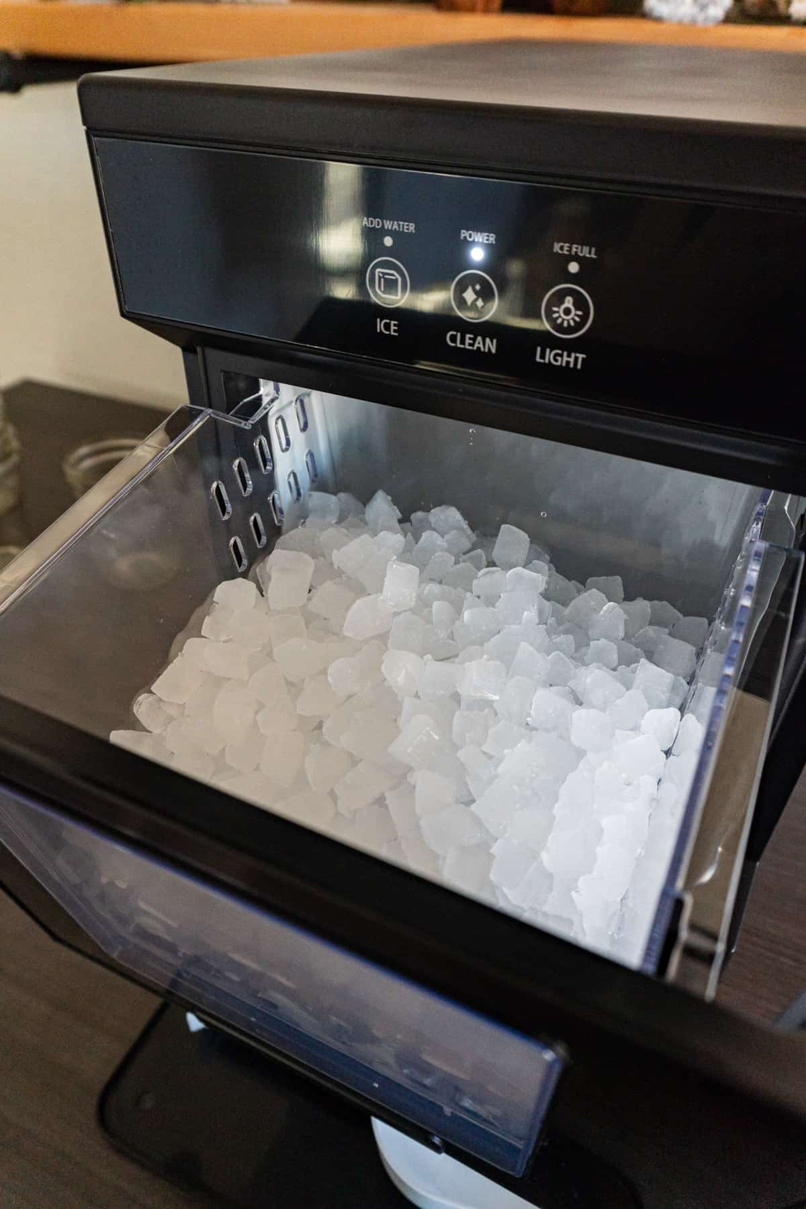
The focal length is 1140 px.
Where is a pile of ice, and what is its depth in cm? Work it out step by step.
Location: (444, 708)
Endpoints: (203, 627), (682, 796)
Size in pixels = sqrt((682 - 203)**2 + (796 - 627)**2) = 508 px
Real size ~ 18.0 cm
Distance from the camera = focal length * real size / size in pixels = 1140 * 18.0 / 508 = 40.4 cm
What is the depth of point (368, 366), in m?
0.367
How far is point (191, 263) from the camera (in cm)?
37.3
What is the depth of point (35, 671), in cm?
38.1
